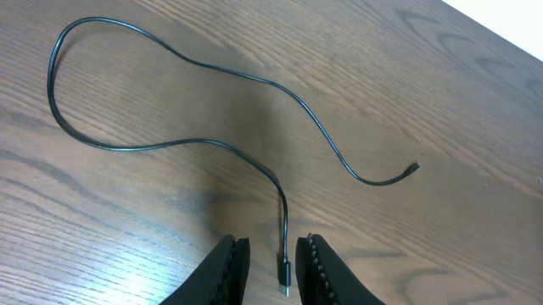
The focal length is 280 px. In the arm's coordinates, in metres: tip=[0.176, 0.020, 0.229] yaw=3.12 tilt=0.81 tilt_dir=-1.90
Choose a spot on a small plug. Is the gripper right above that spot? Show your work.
Small plug: pixel (283, 263)
Where the gripper would land: (207, 241)
Offset right in the image ~ 0.093 m
Offset up in the image ~ -0.026 m
Image right, in the arm's axes = (cos(yaw), sin(yaw)) = (cos(3.12), sin(3.12)) = (-1.000, 0.022)
Image up, in the arm's axes = (-sin(yaw), cos(yaw)) = (-0.022, -1.000)
Move = offset right * image right + offset up * image up = 0.093 * (-1.000, 0.022) + (-0.026) * (-0.022, -1.000) = (-0.092, 0.028) m
Target = tip + move = (0.176, 0.020) + (-0.092, 0.028) = (0.084, 0.048) m
Length of the move = sqrt((-0.092)**2 + 0.028**2) = 0.096 m
Lined up (within 0.02 m)? 0.096 >= 0.02, so no
